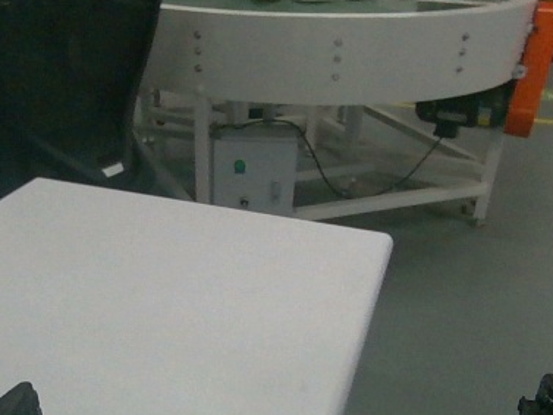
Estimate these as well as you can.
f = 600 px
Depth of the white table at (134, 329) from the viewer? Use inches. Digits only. 20.6
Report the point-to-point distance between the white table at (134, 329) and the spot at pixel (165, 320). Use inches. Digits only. 1.2
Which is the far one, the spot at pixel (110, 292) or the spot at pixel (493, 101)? spot at pixel (493, 101)
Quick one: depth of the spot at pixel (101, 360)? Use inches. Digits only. 19.0
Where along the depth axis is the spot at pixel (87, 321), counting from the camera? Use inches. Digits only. 20.9
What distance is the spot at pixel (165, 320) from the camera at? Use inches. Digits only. 21.1
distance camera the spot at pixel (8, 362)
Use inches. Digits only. 18.7
